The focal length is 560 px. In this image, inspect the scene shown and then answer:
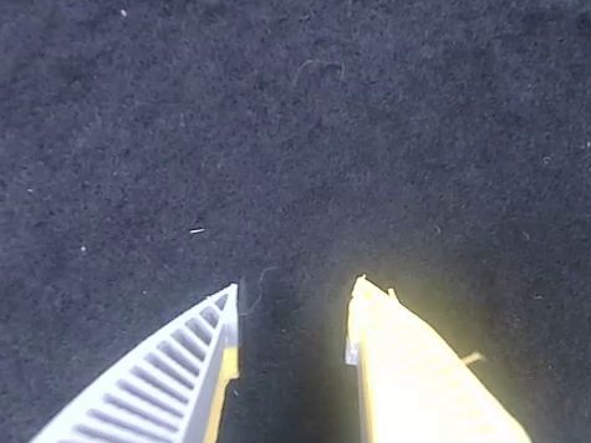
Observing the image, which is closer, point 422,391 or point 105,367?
point 422,391

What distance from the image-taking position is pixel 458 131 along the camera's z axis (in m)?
0.148

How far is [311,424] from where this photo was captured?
0.466 feet

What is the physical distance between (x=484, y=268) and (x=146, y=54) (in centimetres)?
10.1

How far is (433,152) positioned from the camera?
0.147 meters

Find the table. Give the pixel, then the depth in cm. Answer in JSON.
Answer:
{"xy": [294, 81], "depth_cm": 14.1}

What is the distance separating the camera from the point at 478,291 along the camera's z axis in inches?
5.86

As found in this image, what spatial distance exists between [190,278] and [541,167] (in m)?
0.097

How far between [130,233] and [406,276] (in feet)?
0.229

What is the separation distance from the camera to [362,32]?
0.471ft

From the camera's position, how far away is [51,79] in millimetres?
132

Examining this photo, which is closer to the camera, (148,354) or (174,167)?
(148,354)

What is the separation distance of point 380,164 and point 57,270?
82mm

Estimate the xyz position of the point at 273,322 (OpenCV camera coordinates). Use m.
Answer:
(-0.006, 0.025, 0.141)

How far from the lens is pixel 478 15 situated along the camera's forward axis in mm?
149

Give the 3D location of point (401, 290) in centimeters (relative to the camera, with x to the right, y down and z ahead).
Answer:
(2.7, 1.8, 14.5)

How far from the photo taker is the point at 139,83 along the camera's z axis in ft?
0.443
